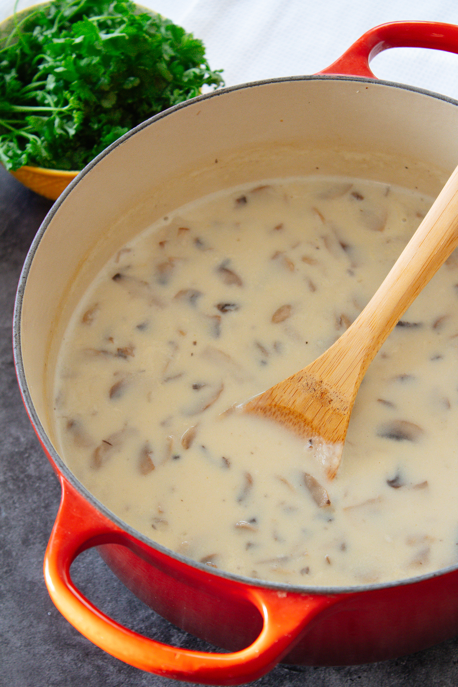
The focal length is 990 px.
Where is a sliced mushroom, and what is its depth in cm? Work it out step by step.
Location: (137, 288)
Endpoints: (114, 274), (163, 306)
Span in pixels = √((163 - 114)² + (306 - 274)²) = 59 px
Actual span ≈ 3.4 cm
Distance = focal length × actual span / span in pixels = 990 × 3.4 / 59 = 57.1 cm
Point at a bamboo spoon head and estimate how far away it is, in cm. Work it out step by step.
Location: (311, 409)
Endpoints: (292, 376), (340, 462)
Span in pixels = √((340 - 292)² + (462 - 376)²) = 98 px
Actual span ≈ 5.1 cm
Distance = focal length × actual span / span in pixels = 990 × 5.1 / 98 = 51.5 cm
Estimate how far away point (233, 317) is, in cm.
56.0
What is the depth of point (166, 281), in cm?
58.0
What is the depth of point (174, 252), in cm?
59.5
